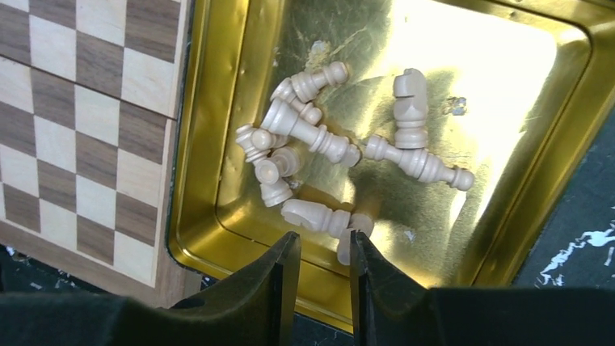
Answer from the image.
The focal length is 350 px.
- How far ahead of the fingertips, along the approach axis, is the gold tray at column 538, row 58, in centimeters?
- Roughly 7.2 centimeters.
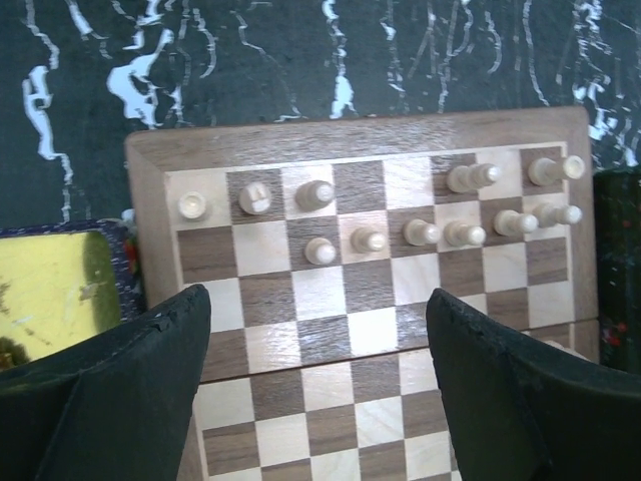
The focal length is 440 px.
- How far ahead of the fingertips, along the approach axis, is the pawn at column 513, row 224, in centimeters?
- Roughly 9.7 centimeters.
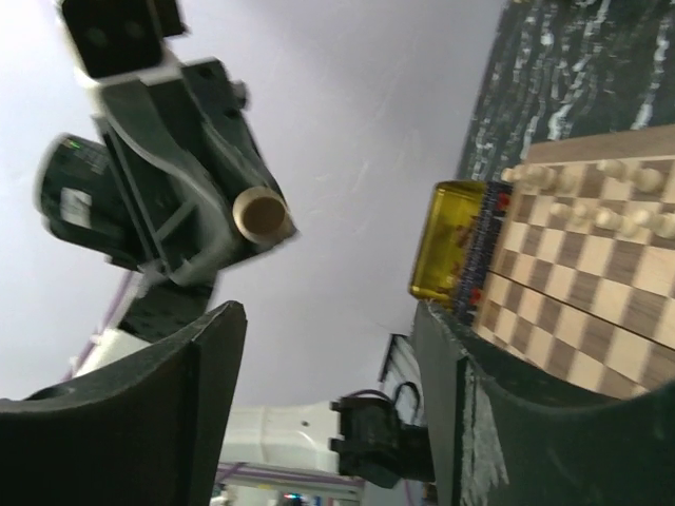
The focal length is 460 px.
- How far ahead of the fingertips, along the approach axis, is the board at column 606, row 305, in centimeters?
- Roughly 10.1 centimeters.
